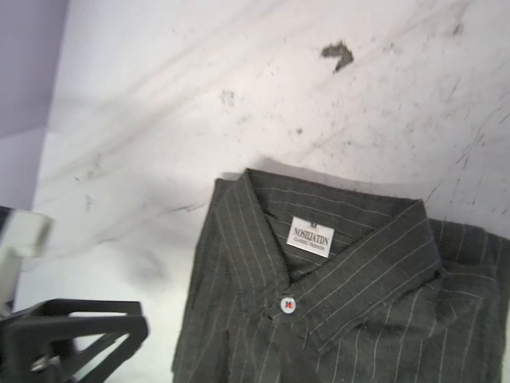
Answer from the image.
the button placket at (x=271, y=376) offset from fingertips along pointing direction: 5 cm
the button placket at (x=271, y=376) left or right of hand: right
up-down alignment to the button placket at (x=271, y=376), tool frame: 10 cm down
